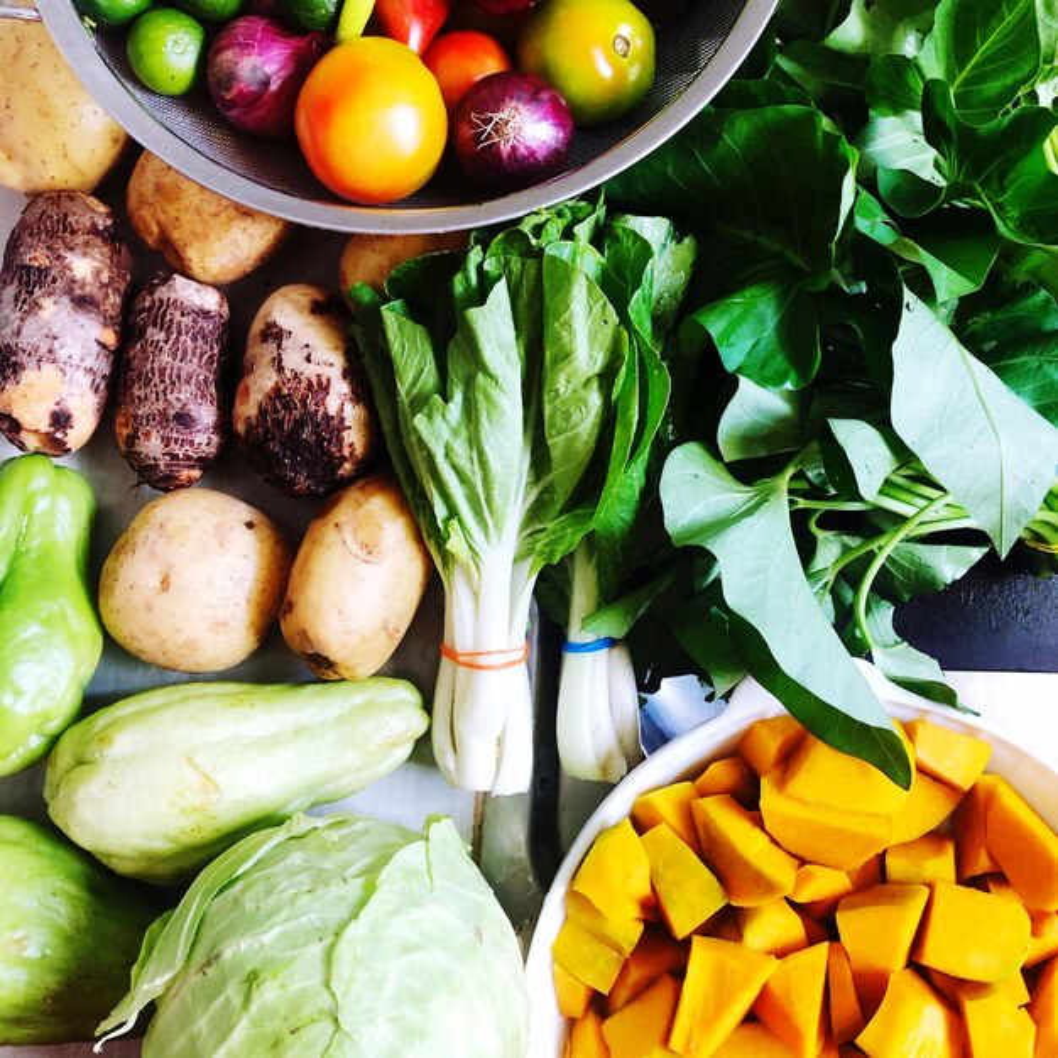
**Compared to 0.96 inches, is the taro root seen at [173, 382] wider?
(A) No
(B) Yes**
(B)

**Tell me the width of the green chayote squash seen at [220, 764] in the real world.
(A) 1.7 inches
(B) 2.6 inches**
(B)

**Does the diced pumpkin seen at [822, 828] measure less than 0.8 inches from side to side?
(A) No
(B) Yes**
(A)

